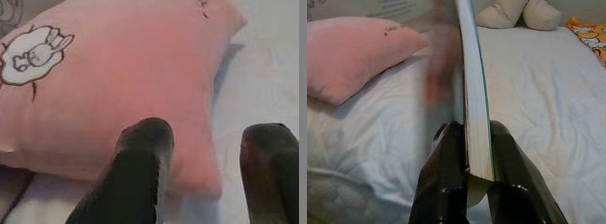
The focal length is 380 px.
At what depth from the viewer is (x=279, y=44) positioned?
24.19 inches

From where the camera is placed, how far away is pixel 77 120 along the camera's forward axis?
0.330 meters

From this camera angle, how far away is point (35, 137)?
1.112 feet

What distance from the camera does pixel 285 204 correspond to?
6.5 centimetres

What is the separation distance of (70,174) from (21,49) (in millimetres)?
134

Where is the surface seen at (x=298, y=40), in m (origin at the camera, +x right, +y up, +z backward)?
(0.250, 0.119, -0.621)

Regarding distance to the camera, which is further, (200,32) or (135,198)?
(200,32)

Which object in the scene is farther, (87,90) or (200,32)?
(200,32)

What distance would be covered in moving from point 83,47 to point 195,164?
161 mm

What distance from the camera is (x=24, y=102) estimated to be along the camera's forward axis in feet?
1.120

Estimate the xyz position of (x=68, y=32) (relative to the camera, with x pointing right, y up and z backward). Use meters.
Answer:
(-0.082, 0.082, -0.398)

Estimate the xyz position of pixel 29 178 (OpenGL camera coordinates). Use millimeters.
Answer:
(-119, -67, -390)

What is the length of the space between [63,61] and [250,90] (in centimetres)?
25.5

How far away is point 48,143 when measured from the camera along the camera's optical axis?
0.338 metres

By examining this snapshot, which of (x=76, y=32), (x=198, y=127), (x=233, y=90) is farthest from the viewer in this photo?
(x=233, y=90)

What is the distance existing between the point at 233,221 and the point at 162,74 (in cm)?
14.8

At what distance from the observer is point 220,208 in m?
0.327

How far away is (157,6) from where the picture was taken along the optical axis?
458 mm

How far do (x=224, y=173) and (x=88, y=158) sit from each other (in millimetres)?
129

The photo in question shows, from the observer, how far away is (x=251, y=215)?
9.5cm

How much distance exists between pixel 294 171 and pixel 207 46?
0.378 meters

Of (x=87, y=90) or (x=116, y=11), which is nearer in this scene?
(x=87, y=90)

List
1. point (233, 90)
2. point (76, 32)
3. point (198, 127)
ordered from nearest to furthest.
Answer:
point (198, 127) → point (76, 32) → point (233, 90)
